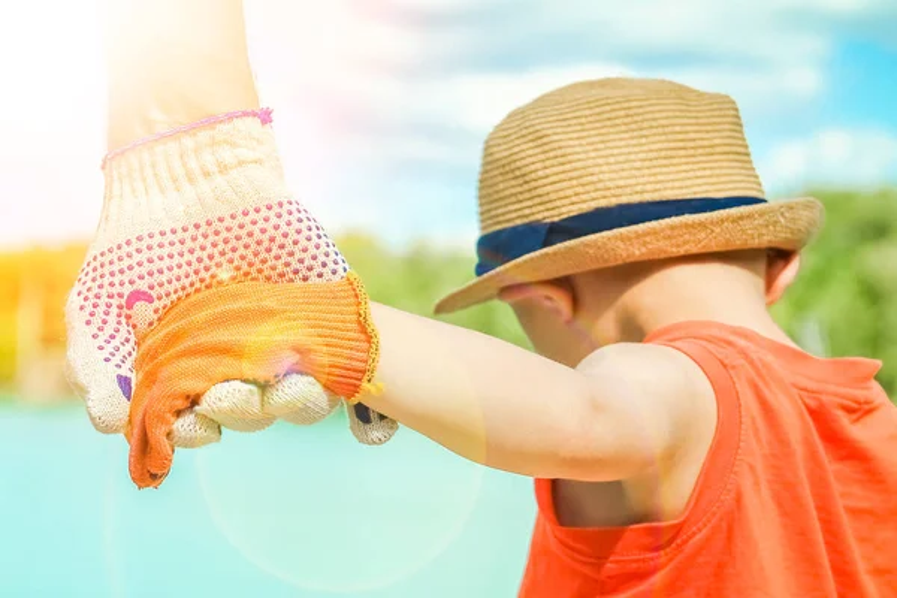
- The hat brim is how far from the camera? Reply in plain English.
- Somewhere near 101.7 centimeters.
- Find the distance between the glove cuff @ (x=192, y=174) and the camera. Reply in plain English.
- Roughly 76.9 centimeters.
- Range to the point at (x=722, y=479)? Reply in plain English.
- Approximately 87.8 centimeters.
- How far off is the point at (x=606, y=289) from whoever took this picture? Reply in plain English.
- I'd say 104.5 centimeters.
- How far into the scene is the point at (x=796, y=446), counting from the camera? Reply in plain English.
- Approximately 91.9 centimeters.
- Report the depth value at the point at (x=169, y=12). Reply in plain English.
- Somewhere near 77.9 centimeters.
